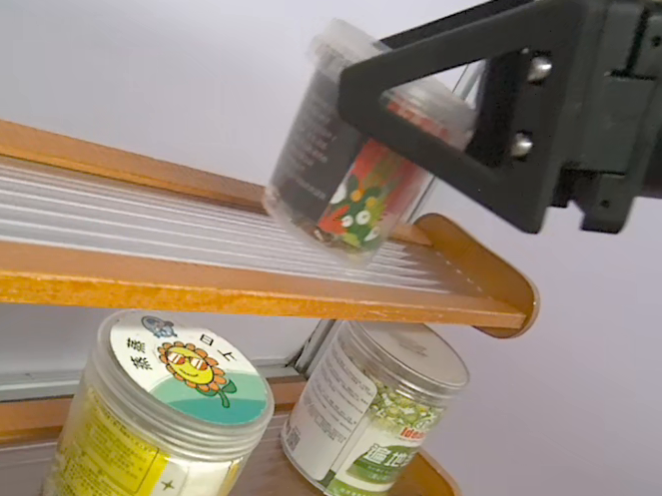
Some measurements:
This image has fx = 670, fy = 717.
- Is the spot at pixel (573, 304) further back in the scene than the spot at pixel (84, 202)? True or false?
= true
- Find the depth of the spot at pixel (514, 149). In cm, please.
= 23.3
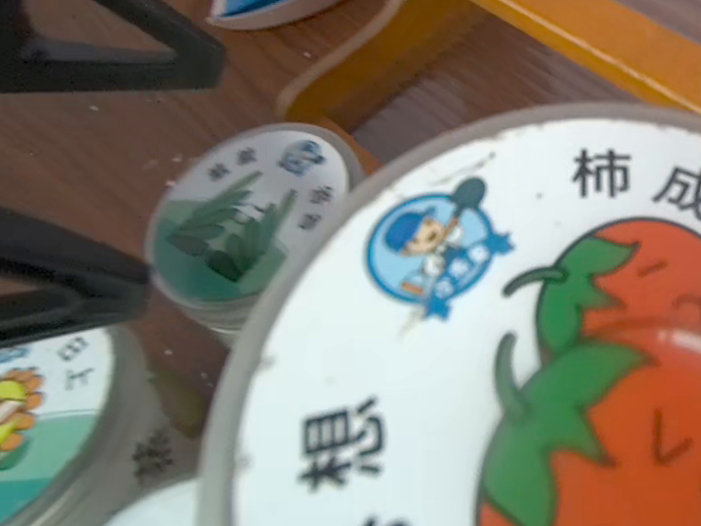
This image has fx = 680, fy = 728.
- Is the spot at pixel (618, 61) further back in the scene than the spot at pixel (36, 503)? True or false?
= false
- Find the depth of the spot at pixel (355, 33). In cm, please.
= 47.8
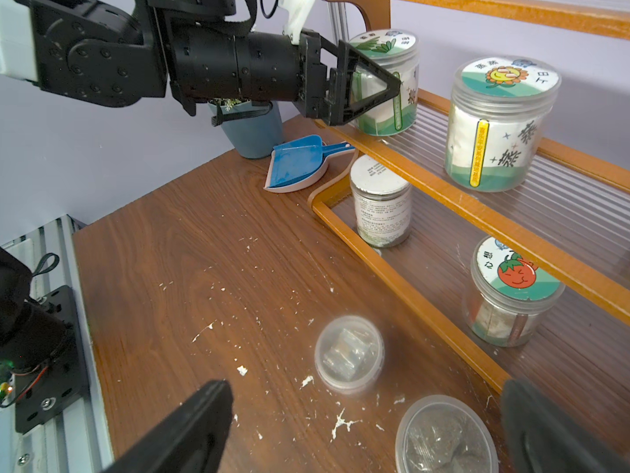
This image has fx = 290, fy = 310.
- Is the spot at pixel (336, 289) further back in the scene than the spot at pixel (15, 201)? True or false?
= false
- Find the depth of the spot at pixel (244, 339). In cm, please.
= 40.4
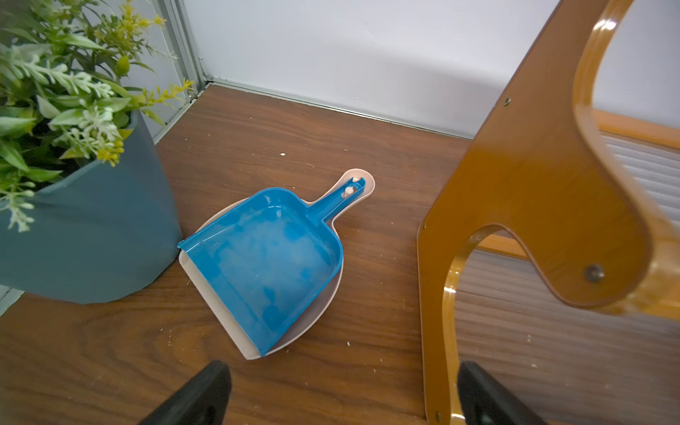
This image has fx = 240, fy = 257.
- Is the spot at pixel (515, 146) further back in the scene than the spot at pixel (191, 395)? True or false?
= true
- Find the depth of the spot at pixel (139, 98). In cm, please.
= 13.9
